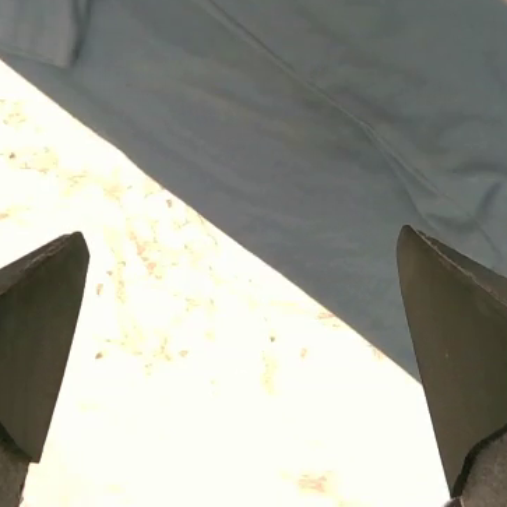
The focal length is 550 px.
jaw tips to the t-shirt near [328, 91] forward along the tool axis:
7 inches
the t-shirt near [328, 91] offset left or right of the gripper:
right: 2 inches
